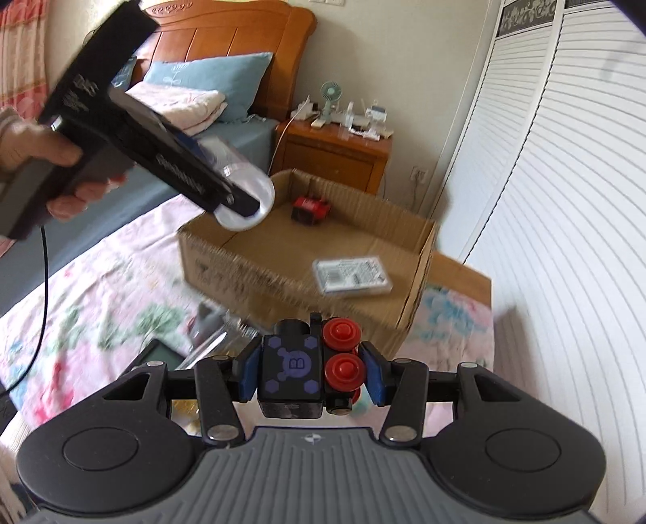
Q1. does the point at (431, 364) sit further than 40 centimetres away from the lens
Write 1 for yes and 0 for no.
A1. 0

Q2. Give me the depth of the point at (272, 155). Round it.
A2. 123 centimetres.

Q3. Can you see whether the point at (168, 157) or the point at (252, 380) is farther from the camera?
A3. The point at (168, 157).

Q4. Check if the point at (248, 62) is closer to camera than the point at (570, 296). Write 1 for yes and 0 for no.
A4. 0

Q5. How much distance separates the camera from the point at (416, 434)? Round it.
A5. 6 centimetres.

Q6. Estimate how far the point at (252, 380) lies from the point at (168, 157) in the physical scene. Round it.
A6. 12 centimetres.

